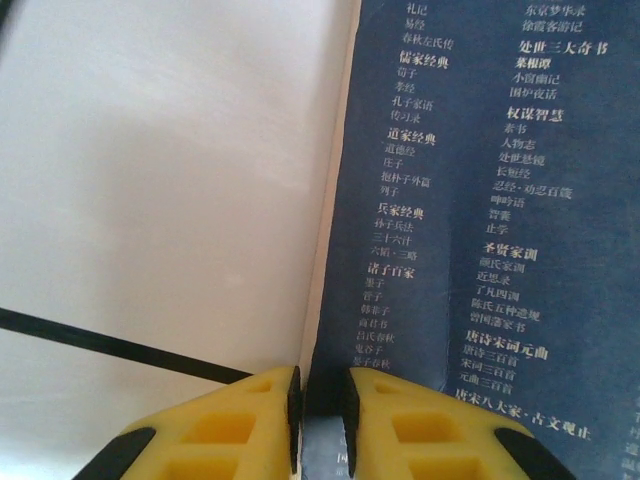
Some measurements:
**How far does the camera sit from the spot at pixel 88,107? A rough figure will do.**
8 cm

**What's the depth of the spot at pixel 439,80 in this frame? A rough figure will do.**
9 cm

**Less than 14 cm from the camera: is that where the spot at pixel 363,390 is? Yes or no?**
Yes

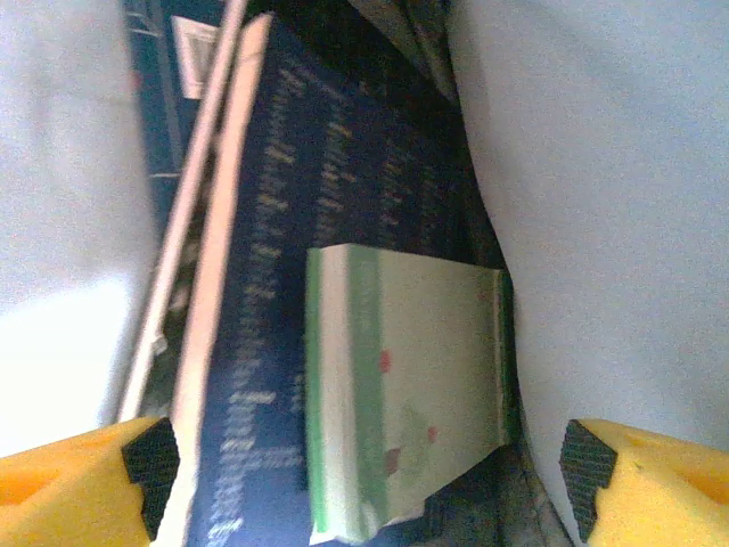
**How far does the camera sit from the spot at pixel 669,443? A rough figure will do.**
8 cm

**What's the depth of the spot at pixel 616,437 in this frame? A rough figure will do.**
8 cm

**Less than 20 cm from the camera: is that where the spot at pixel 67,449 is? Yes or no?**
Yes

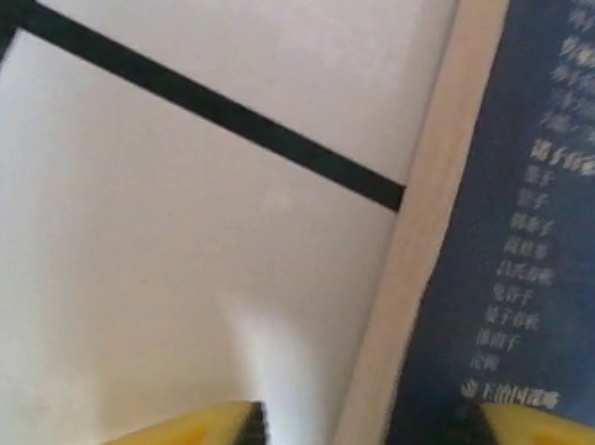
**How far does the camera sit from the spot at pixel 102,420? A rough figure will do.**
10 cm

**What's the depth of the spot at pixel 408,281 in this frame? A rough figure will do.**
10 cm

**Less than 6 cm from the camera: is that where the spot at pixel 297,43 is? Yes or no?**
No

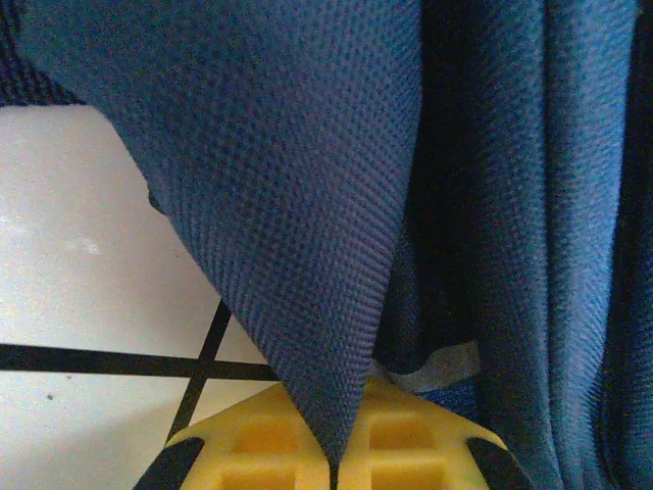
**How far does the camera sit from the spot at pixel 566,237? A rough figure will do.**
6 cm

**What's the depth of the spot at pixel 145,401 in this frame? A rough figure will do.**
7 cm

**Less than 9 cm from the camera: is that where the spot at pixel 120,291 is? Yes or no?**
Yes

